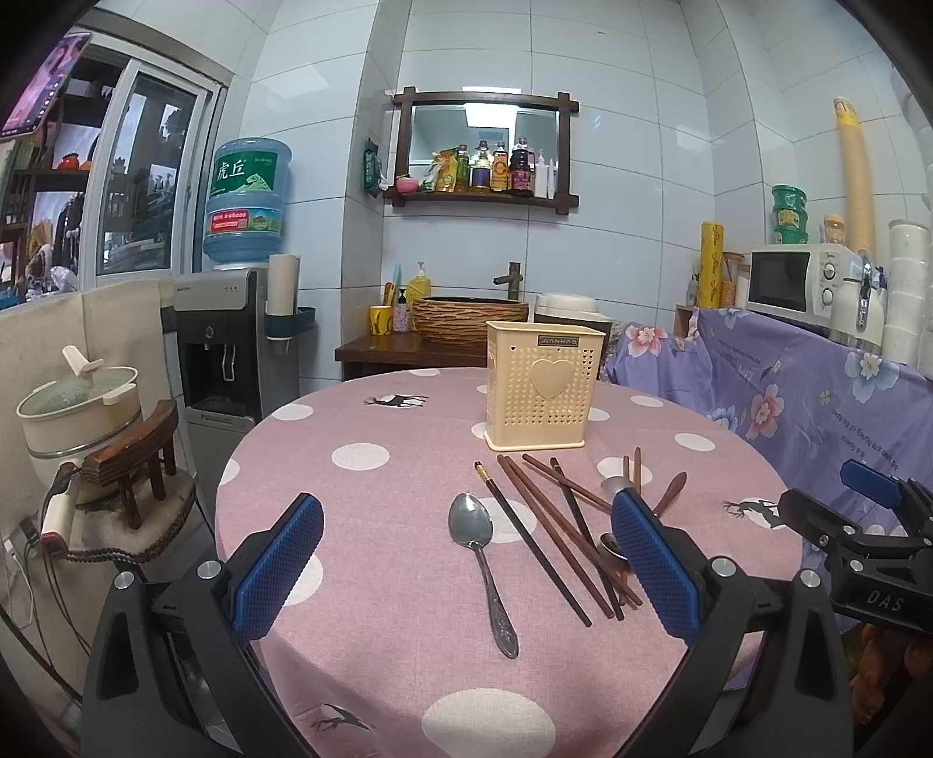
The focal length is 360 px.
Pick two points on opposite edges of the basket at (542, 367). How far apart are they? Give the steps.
True size ≈ 13.7 cm
Opposite edges: (487, 385), (593, 389)
Size in the image = sqrt((593 - 487)^2 + (389 - 385)^2) = 106 px
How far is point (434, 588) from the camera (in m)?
0.23
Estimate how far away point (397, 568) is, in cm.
24.4
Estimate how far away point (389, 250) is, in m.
1.38
